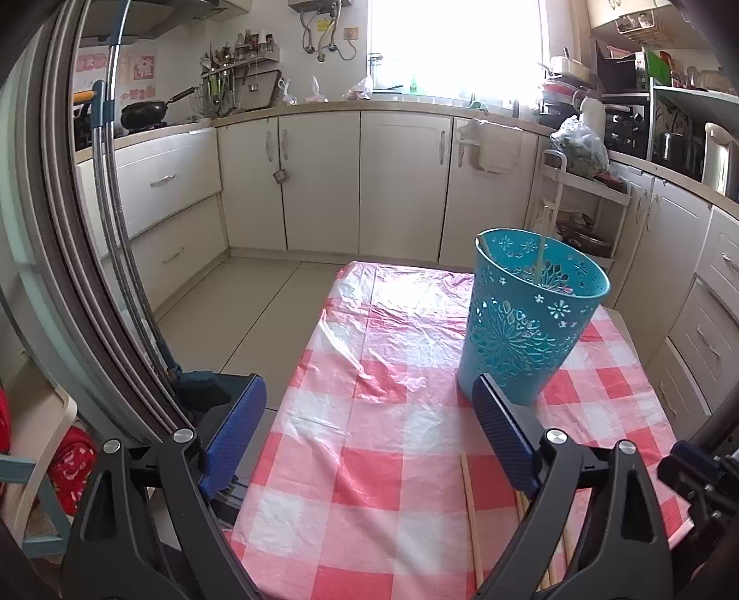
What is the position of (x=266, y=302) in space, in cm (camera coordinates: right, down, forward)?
(-42.2, 1.1, 113.7)

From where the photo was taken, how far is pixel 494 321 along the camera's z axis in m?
0.210

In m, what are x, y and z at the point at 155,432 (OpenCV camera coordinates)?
(-0.325, 0.204, 0.310)

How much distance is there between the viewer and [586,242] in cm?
81.4

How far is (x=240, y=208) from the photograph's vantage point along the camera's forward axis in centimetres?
127.7

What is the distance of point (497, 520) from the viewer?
16.2 centimetres

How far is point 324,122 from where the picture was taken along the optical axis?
100.2 centimetres

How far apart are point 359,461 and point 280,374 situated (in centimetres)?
68.1

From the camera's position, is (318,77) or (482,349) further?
(318,77)

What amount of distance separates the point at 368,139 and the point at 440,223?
1.535 ft

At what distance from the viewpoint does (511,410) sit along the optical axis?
0.083 m

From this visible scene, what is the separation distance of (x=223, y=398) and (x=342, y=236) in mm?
935

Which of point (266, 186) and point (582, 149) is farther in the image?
point (266, 186)

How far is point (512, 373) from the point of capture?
217 mm

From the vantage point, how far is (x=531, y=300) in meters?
0.174

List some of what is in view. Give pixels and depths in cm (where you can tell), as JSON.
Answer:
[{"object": "red-and-white checked table", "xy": [370, 462], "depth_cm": 21.7}, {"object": "mop handle", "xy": [111, 194]}, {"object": "perforated blue basket", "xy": [531, 333], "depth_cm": 18.7}]

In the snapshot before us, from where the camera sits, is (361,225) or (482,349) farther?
(361,225)

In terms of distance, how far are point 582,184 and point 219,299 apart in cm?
151.3
